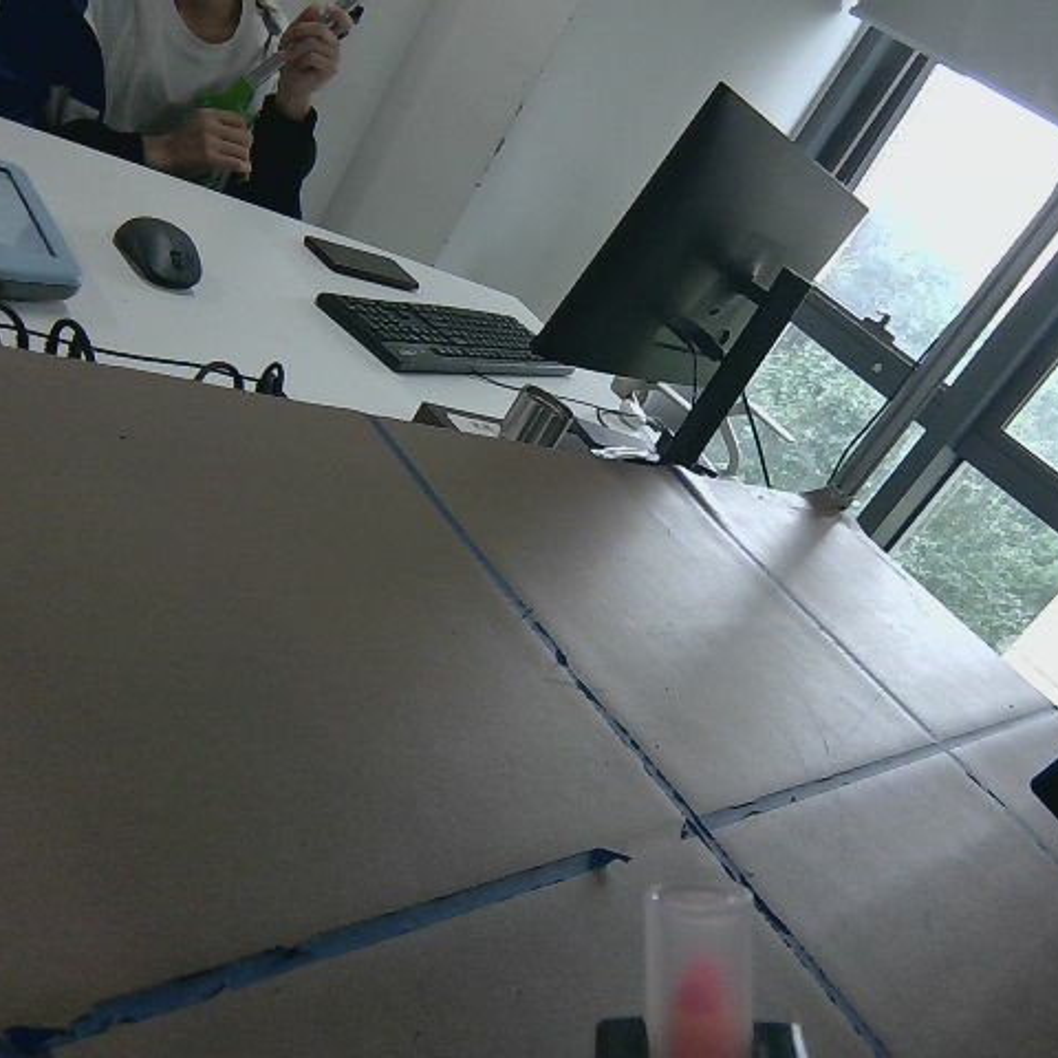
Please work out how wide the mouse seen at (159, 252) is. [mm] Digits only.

85

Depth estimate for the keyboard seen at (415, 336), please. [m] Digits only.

1.250

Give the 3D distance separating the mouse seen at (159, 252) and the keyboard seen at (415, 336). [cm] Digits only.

31.8

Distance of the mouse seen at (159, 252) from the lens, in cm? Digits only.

100.6

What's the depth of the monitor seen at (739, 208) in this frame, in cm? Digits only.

110.9

